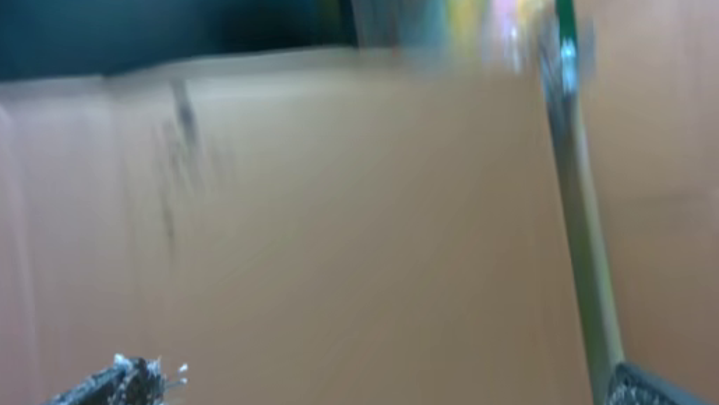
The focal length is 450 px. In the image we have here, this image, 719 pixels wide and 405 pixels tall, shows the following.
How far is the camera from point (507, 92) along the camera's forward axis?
775mm

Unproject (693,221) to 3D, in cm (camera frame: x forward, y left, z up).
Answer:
(57.8, -45.0, -2.5)

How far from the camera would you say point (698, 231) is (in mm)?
570

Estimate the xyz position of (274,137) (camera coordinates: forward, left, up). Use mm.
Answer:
(717, 130, 100)

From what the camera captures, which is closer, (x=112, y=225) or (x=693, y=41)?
(x=693, y=41)

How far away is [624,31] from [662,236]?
311 mm

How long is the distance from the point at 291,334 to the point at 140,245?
253 mm

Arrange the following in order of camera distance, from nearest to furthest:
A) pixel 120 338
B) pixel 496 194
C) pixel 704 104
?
1. pixel 704 104
2. pixel 120 338
3. pixel 496 194

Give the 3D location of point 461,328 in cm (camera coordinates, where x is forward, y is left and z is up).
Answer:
(70.6, -16.3, -20.1)

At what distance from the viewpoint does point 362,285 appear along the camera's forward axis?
0.699 metres

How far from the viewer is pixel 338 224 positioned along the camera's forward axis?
0.708m

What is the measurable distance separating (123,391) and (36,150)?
732mm

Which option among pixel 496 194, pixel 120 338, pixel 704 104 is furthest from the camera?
pixel 496 194

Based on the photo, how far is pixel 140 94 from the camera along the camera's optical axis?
70.7 centimetres

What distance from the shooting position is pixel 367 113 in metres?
0.741

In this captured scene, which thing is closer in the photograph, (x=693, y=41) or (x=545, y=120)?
(x=693, y=41)

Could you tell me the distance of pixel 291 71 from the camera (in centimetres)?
73.6

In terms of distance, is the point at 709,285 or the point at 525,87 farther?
the point at 525,87

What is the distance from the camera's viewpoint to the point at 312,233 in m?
0.702

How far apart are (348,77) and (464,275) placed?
37.2 cm

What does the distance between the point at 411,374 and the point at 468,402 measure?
10.3 centimetres

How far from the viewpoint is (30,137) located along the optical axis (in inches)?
26.63

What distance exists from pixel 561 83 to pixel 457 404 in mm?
574
